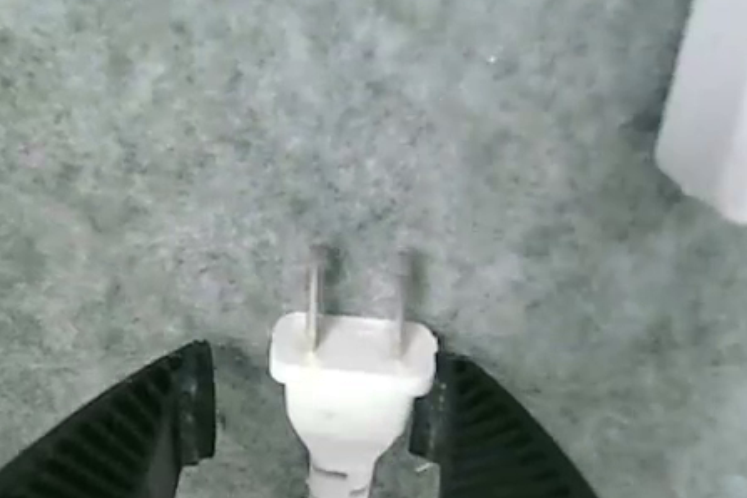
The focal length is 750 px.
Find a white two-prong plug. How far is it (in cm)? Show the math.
Position in the image: (353, 371)
Opposite edges: (271, 357), (407, 424)
Apparent size = sqrt((407 - 271)^2 + (424 - 357)^2) = 152 px
Real size ≈ 2.3 cm
Distance = focal length * real size / apparent size = 750 * 2.3 / 152 = 11.3 cm
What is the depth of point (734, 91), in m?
0.084
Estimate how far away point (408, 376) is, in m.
0.113
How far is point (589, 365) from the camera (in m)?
0.118
